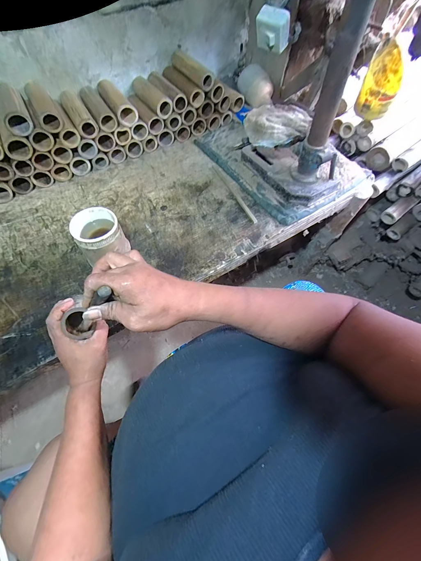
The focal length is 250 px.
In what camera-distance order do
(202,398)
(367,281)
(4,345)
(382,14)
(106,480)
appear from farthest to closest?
(367,281) → (382,14) → (4,345) → (106,480) → (202,398)

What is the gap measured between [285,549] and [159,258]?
545 millimetres

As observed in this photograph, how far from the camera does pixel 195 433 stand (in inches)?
10.86

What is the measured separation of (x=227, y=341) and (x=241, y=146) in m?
0.665

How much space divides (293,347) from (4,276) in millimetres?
677

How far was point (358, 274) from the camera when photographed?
113.4 centimetres

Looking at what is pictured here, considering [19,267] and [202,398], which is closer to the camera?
[202,398]

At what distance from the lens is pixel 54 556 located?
264 mm

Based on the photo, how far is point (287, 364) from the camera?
0.319m

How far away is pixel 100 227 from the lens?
0.574 m

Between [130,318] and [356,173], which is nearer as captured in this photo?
[130,318]

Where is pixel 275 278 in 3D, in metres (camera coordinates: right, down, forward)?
(0.310, -0.011, 1.180)

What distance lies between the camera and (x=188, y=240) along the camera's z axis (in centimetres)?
65.0

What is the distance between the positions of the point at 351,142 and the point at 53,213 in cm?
95.4

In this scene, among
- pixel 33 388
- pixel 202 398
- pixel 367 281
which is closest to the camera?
pixel 202 398

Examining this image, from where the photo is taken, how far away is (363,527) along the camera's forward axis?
0.548 ft

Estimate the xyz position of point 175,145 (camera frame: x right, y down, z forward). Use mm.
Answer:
(-123, -466, 855)

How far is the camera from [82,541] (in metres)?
0.277

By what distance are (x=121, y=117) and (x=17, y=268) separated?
50.1 centimetres

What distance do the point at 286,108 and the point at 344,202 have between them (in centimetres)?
30.7

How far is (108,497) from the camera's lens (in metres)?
0.320

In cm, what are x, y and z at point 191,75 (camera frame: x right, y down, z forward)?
(-6.0, -62.8, 75.9)

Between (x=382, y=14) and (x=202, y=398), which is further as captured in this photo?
(x=382, y=14)
